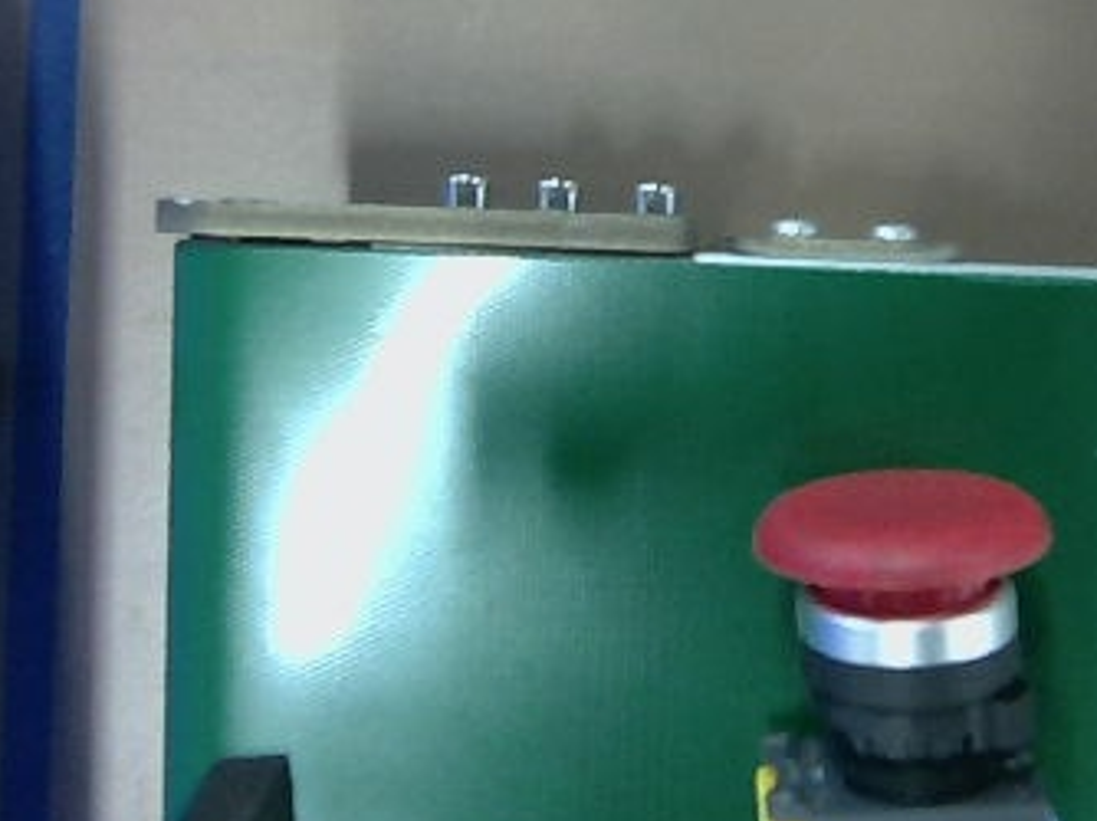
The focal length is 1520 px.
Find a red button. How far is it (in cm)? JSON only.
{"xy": [891, 543], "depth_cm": 21.5}
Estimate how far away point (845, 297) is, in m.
0.223
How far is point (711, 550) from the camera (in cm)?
22.6
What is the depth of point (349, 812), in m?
0.229
